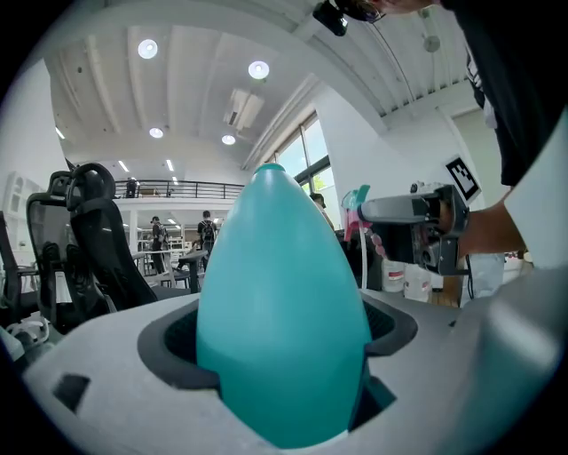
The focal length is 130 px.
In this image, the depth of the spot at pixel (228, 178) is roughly 5.34 metres.
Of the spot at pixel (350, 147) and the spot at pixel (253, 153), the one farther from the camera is the spot at pixel (253, 153).
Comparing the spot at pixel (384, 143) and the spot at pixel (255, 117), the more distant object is the spot at pixel (255, 117).
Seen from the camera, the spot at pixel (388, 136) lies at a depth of 1.64 metres.
